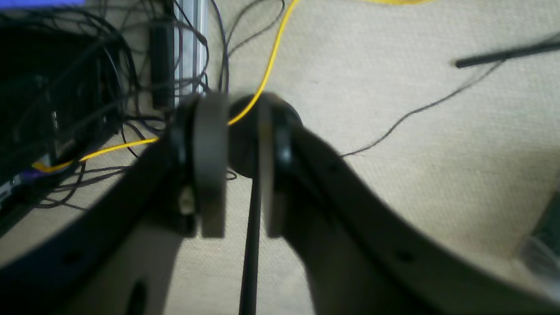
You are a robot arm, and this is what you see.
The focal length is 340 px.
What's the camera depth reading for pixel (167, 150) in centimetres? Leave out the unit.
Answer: 8.8
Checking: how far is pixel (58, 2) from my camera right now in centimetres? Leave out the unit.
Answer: 19.0
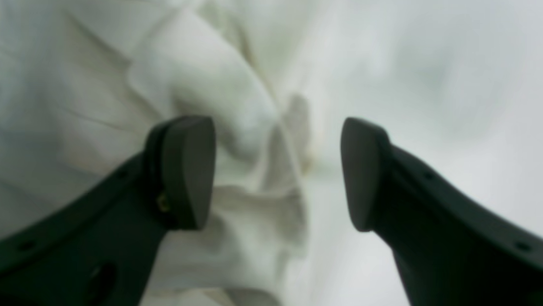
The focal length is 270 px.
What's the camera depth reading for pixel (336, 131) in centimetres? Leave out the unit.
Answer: 16.2
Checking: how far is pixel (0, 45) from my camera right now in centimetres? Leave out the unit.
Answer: 16.1
